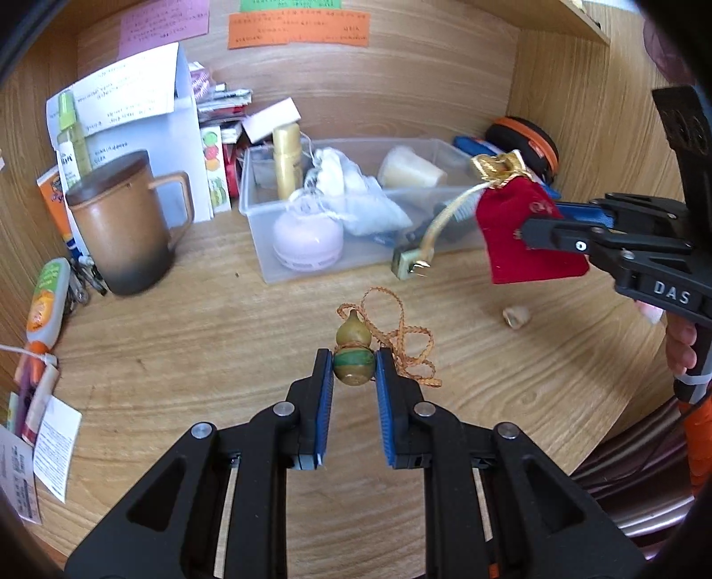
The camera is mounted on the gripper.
> the depth at the surface at (582, 335)?
20cm.
> Of the surface at (567, 411) and the surface at (491, 449), which is a longer way from the camera?
The surface at (567, 411), I'd say.
> Estimate the distance from the camera to the surface at (302, 331).
That's 19cm.
> Compute the depth of the surface at (511, 248) in camera coordinates.
About 15cm from the camera.
> How far is the surface at (266, 436) from me, looking through this camera?
About 6cm from the camera.
> Camera distance of the surface at (359, 401)?
I'd say 15cm.
> Determine the distance from the surface at (266, 436) to the surface at (582, 335).
approx 28cm
